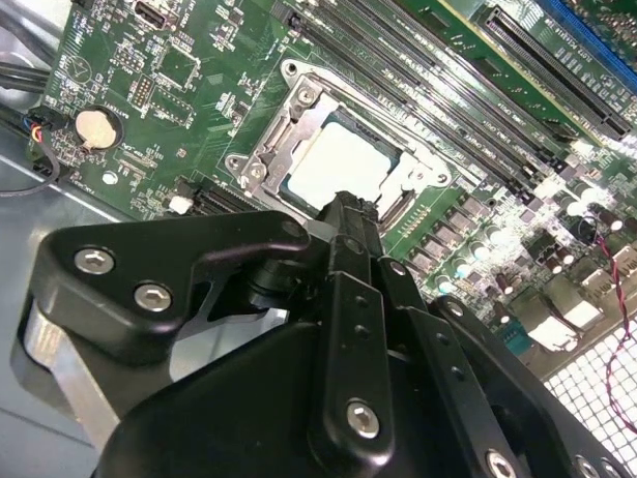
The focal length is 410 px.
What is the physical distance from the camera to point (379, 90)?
0.194 m

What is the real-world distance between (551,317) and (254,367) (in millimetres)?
205

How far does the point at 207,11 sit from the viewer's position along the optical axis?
0.599ft

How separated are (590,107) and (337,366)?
0.188 m

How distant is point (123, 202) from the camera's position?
0.756 feet

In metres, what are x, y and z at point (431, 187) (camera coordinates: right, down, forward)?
(0.060, -0.027, 0.218)

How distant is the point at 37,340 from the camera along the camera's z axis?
0.071 metres

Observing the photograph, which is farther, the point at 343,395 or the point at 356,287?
the point at 356,287

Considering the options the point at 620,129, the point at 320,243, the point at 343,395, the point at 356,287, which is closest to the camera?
the point at 343,395

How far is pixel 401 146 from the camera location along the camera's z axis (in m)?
0.204

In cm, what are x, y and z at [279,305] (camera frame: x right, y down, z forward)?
(-1.1, 1.8, 11.1)

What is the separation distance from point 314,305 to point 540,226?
181 mm

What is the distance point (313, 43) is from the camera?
0.611ft

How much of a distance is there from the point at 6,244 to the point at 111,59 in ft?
0.338

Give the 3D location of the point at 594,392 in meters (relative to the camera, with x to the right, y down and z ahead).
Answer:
(0.141, 0.079, 0.207)

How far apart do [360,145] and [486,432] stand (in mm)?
153

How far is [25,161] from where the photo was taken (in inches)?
8.55

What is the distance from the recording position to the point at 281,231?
0.108 metres

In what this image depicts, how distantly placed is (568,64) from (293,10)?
12.8cm

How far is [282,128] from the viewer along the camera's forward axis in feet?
0.658

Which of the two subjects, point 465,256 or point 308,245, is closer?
point 308,245

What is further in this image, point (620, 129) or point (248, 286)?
point (620, 129)

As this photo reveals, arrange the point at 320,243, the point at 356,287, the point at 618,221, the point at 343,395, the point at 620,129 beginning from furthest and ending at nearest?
the point at 618,221
the point at 620,129
the point at 320,243
the point at 356,287
the point at 343,395
